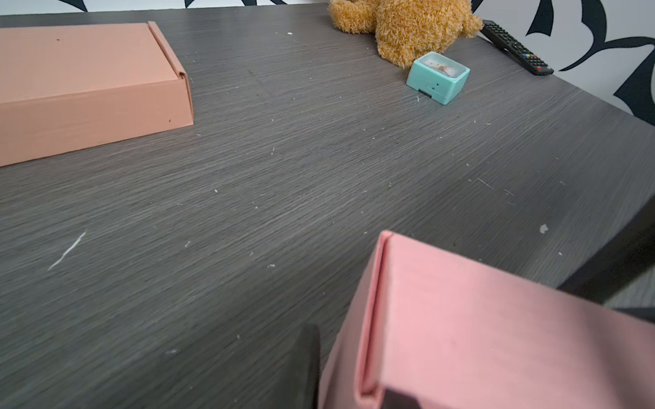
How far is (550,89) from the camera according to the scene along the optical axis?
0.423 metres

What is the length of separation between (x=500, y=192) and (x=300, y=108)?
20.8cm

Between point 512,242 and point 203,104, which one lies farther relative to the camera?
point 203,104

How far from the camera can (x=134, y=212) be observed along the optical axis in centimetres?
18.9

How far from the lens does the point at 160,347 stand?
14.7cm

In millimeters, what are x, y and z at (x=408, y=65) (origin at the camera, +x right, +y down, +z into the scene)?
(117, -187, 386)

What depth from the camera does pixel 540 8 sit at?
0.495 m

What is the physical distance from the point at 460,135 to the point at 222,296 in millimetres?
275

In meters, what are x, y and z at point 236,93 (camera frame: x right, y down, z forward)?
(-0.092, -0.108, 0.287)

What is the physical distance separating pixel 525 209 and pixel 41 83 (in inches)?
14.88

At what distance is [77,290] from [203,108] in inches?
6.52

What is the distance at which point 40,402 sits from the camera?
130mm

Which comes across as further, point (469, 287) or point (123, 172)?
point (123, 172)

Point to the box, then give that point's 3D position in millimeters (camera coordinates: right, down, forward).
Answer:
(515, 355), at (45, 34, 68)

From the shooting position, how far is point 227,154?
23.2cm

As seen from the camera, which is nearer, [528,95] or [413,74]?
[413,74]

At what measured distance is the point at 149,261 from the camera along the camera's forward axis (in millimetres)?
171

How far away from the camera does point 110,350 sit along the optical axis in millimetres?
144
